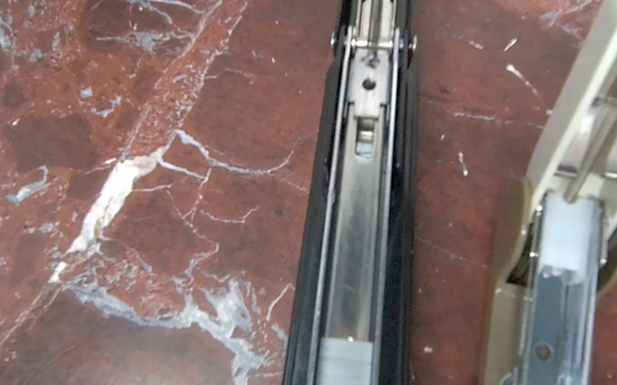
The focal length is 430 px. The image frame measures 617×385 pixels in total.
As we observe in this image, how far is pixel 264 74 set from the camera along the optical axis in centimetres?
16.2

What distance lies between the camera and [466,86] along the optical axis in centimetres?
14.8

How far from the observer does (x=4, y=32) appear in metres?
0.186

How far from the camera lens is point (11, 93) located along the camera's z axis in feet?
0.577

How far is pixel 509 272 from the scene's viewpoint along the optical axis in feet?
0.371

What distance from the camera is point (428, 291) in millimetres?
128

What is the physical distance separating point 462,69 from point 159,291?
12.6cm

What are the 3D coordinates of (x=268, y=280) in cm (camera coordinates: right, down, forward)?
(-1.2, 2.7, 13.7)

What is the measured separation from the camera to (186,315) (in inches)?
5.42

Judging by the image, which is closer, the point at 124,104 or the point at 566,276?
the point at 566,276

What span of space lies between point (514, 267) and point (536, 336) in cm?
1.9

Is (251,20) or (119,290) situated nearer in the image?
(119,290)

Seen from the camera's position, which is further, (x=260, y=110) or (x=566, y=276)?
(x=260, y=110)

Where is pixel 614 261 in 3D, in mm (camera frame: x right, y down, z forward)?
(79, 17, 104)

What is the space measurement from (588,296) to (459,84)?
0.078 metres

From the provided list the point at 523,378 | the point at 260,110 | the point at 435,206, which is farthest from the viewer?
the point at 260,110

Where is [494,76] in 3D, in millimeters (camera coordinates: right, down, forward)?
(66, -38, 148)

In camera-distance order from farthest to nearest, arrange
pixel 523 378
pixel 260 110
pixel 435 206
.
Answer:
pixel 260 110 → pixel 435 206 → pixel 523 378

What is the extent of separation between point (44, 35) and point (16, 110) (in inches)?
1.26

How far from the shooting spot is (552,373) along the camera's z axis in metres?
0.101

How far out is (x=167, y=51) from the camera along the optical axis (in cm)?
17.1

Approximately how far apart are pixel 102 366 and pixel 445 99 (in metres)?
0.138

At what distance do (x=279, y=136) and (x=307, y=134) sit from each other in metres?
0.010
